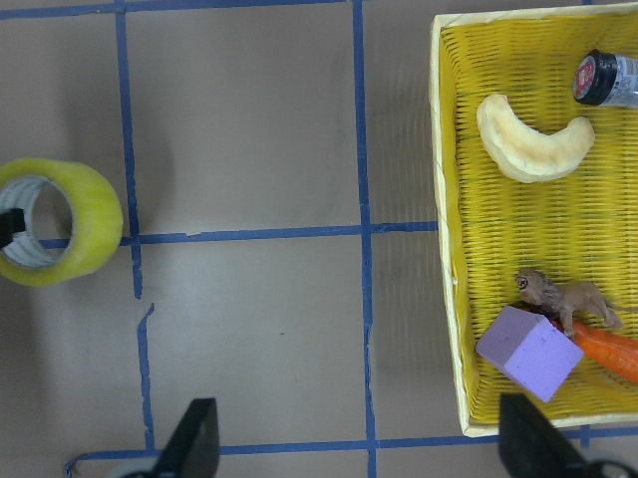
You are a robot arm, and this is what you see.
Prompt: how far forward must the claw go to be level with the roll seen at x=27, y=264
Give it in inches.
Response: 9.9 inches

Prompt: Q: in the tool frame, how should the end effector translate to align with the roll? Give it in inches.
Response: 10.9 inches to the left; 0.4 inches up

